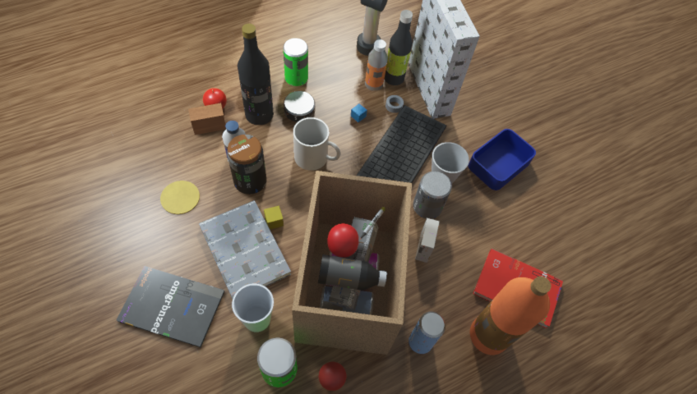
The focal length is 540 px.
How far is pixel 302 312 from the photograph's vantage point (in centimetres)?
97.1

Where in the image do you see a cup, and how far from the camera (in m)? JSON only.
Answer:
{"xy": [450, 160], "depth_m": 1.388}

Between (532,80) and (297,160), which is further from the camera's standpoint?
(532,80)

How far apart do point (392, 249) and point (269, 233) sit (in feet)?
0.947

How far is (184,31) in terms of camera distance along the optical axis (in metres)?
1.589

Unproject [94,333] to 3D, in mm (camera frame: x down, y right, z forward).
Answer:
(288, -534, 1139)

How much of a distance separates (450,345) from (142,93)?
102.9cm

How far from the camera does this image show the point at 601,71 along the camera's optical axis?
1.617 m

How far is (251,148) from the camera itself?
1.221 metres

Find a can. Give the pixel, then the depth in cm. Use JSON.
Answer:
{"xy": [299, 106], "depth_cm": 143.3}

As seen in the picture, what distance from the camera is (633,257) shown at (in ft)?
4.303

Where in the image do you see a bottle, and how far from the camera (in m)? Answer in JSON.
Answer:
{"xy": [349, 273], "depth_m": 1.040}

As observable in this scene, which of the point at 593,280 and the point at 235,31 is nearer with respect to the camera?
the point at 593,280

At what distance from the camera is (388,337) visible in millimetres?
1046

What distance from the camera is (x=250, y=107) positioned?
137.9cm

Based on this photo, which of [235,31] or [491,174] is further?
[235,31]

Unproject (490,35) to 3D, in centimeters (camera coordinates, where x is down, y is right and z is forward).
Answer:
(-49.7, 43.7, 166.3)

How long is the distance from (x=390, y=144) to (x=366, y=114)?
116 mm

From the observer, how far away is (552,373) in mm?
1159

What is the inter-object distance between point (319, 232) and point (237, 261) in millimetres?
203
